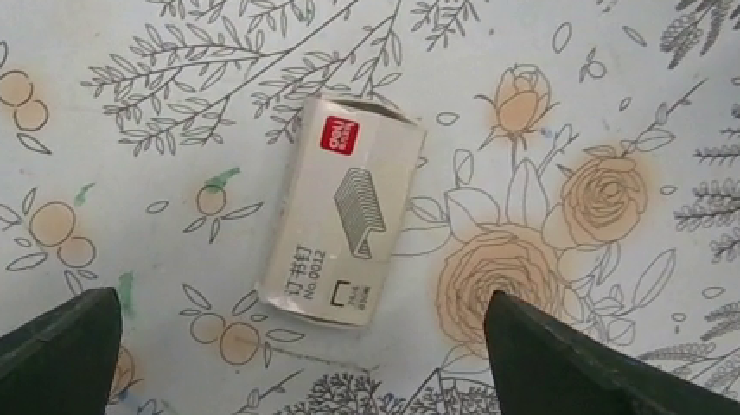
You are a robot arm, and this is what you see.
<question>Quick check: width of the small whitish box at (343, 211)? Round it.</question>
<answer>3 cm</answer>
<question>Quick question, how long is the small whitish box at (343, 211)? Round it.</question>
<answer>6 cm</answer>
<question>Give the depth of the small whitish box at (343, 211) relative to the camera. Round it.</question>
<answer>17 cm</answer>
